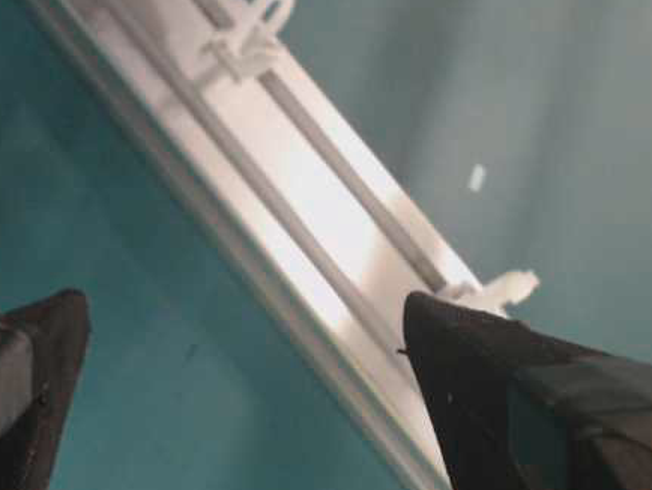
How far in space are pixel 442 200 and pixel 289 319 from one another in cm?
8.8

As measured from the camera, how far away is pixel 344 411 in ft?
1.081

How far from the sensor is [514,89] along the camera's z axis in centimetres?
41.2

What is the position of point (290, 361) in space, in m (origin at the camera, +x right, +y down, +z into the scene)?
(-0.012, 0.039, 0.332)

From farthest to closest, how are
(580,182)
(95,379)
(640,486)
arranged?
(580,182)
(95,379)
(640,486)

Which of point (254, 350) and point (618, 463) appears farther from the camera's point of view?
point (254, 350)

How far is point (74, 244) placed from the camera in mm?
322

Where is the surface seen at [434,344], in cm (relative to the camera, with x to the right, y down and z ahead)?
(1.6, 1.5, 14.9)

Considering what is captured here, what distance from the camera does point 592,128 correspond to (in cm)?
41.8

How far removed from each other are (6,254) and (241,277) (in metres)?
0.078

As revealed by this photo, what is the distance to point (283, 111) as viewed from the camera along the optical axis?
34.0cm

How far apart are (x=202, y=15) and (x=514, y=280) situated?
14.4 centimetres

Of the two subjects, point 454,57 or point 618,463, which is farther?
point 454,57

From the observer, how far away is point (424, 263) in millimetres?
333

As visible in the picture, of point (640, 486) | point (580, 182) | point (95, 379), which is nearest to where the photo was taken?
point (640, 486)

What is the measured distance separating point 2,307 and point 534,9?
26.2 centimetres

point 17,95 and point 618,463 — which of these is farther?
point 17,95

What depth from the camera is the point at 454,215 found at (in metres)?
0.377

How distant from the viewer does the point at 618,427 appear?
9.1 centimetres

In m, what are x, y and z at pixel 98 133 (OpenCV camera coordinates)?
(-0.080, -0.040, 0.341)

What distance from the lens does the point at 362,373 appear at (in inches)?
12.17

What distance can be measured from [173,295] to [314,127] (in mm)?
76

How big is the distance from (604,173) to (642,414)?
0.333m
